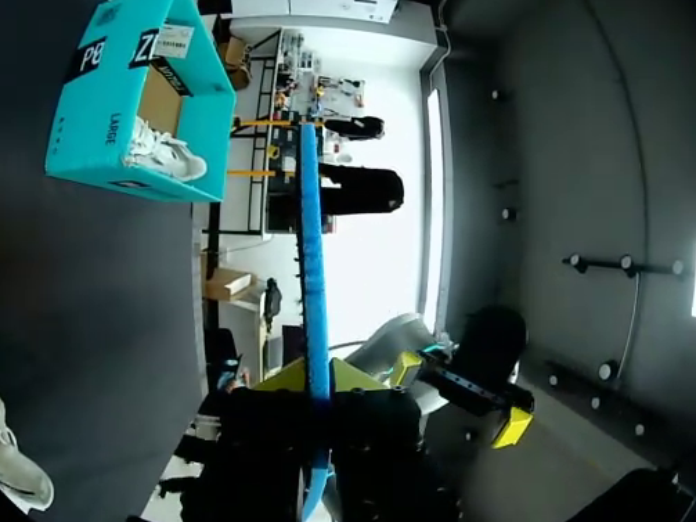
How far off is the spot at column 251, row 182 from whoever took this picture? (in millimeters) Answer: 3099 millimeters
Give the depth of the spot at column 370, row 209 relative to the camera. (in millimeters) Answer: 2317 millimeters
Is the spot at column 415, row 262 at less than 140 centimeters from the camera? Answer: no
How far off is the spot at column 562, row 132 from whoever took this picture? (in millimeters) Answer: 1950 millimeters
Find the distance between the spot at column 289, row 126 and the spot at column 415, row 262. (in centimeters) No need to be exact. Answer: 209 centimeters
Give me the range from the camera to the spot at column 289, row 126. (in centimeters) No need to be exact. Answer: 248 centimeters
